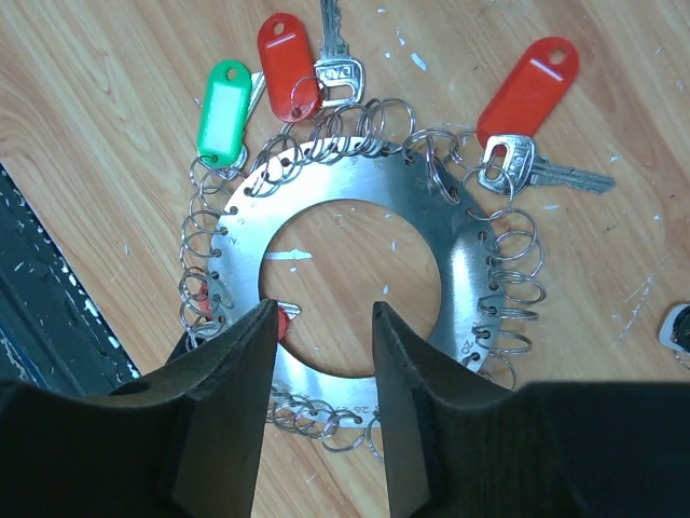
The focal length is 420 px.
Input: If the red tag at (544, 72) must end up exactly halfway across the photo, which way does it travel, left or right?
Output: Left
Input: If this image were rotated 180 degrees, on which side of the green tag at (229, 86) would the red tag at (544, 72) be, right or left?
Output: Left
